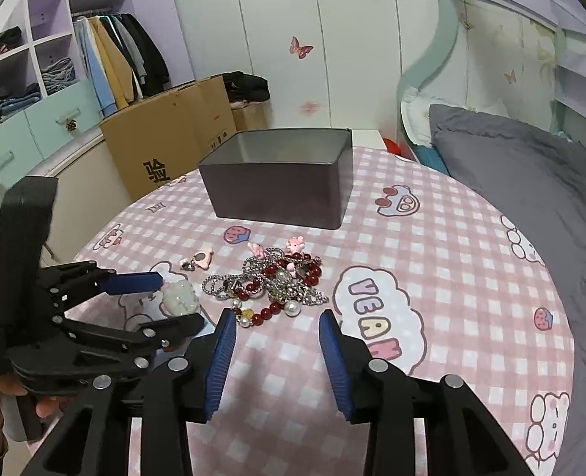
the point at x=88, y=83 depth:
73 cm
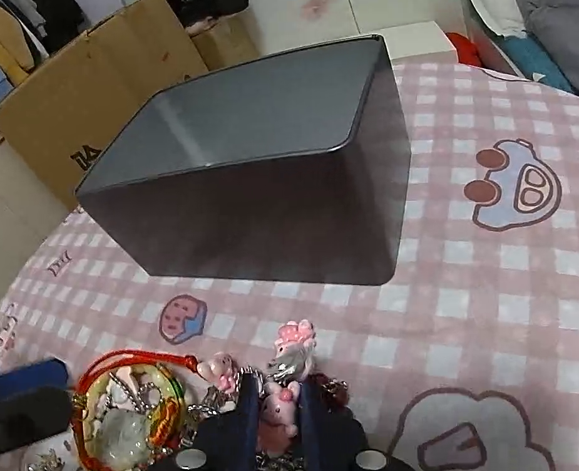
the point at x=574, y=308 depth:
11 cm
